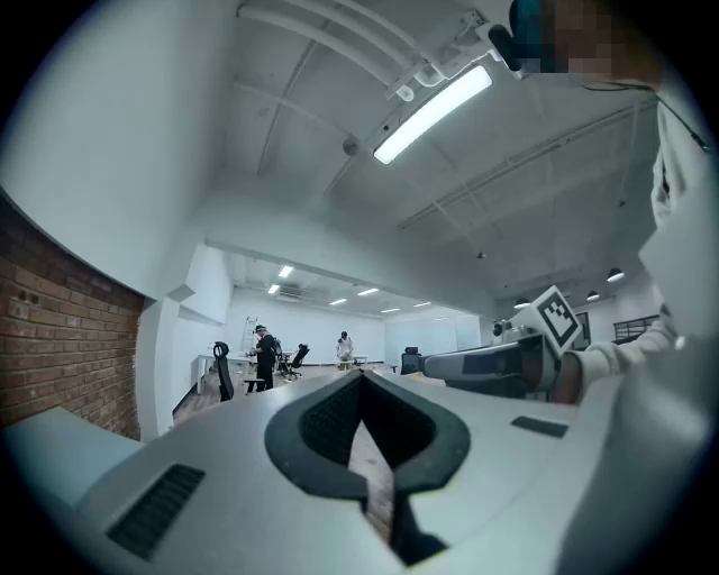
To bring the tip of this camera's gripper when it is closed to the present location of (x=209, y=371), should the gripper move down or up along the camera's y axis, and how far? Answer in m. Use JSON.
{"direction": "down", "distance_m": 2.435}

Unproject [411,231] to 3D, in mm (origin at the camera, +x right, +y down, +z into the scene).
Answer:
(1135, -1218, 3539)

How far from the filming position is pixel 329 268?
2270 mm

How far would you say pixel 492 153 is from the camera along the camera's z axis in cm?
167.3

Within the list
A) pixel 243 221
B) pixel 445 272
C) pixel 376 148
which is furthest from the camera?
pixel 445 272

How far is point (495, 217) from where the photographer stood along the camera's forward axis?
277.0 cm

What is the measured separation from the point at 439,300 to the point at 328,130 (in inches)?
151.60

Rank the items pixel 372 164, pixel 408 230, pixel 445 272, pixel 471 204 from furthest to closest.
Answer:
pixel 445 272, pixel 408 230, pixel 471 204, pixel 372 164

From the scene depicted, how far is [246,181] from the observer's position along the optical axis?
5.728 ft

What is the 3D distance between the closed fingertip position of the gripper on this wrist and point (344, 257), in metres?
2.403

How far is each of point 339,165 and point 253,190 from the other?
117.2cm

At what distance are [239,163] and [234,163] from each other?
0.263 ft

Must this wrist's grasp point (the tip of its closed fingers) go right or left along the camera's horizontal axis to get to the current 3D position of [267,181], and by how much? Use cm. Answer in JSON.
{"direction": "left", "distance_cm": 125.9}

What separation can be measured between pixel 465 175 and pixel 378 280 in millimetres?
2224

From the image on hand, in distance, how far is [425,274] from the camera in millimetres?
3637

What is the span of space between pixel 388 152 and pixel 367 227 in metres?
1.477

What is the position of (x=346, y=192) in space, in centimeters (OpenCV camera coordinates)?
(-22.1, -156.4, 258.0)

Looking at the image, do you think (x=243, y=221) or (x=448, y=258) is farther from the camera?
(x=448, y=258)

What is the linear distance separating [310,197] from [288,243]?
0.859m

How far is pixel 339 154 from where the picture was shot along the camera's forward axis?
1.807 metres

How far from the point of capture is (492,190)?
88.74 inches

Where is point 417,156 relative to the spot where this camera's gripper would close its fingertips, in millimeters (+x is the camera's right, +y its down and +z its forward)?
(797, -1892, 1862)

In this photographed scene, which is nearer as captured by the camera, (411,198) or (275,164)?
(275,164)

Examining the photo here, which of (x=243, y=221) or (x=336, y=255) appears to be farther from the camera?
(x=336, y=255)

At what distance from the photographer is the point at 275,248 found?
1879 mm

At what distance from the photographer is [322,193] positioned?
239.8 cm

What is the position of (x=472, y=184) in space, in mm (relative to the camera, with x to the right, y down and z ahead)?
(1850, -1692, 2244)
